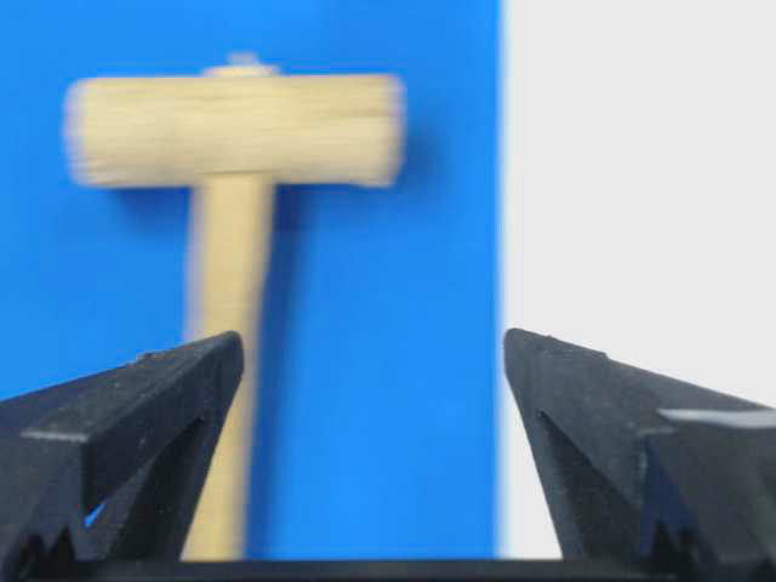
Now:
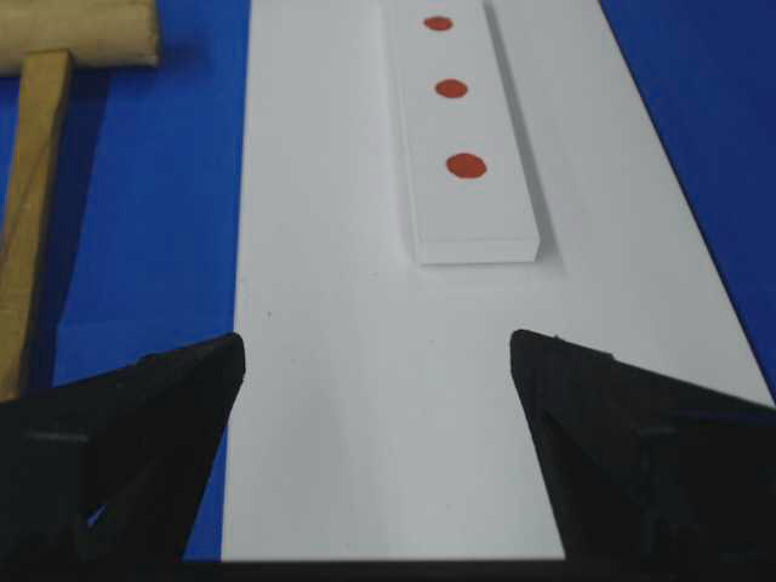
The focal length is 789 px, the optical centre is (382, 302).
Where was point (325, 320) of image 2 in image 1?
out of view
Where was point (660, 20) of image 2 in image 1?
out of view
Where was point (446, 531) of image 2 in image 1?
out of view
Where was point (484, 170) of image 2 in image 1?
out of view
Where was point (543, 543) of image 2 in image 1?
out of view
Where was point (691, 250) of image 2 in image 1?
out of view
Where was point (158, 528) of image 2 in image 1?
on the gripper
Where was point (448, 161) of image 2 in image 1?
out of view
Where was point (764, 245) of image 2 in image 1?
out of view
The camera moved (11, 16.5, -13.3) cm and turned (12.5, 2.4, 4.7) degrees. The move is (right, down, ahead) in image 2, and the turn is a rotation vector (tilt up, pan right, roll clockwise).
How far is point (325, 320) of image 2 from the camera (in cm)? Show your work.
Match in image 1: out of view, so can't triangulate
Depth ≈ 33.8 cm
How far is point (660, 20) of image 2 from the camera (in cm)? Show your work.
Match in image 1: out of view, so can't triangulate
Depth ≈ 48.7 cm
